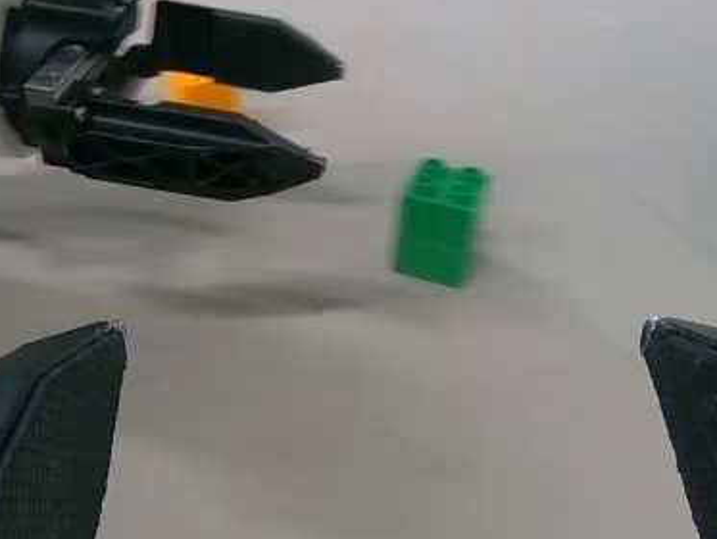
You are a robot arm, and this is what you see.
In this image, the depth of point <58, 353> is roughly 0.081 m.
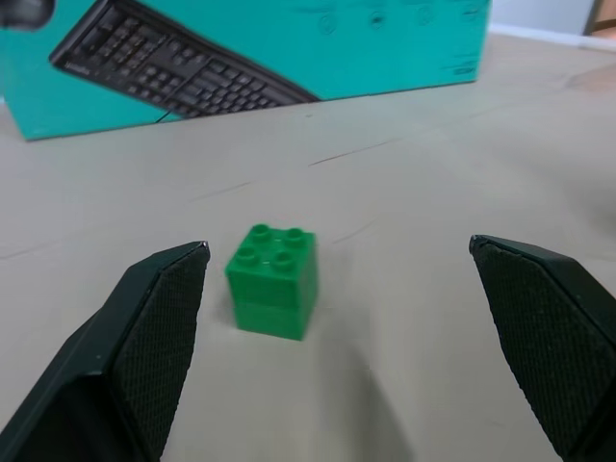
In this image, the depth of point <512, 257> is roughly 0.083 m.
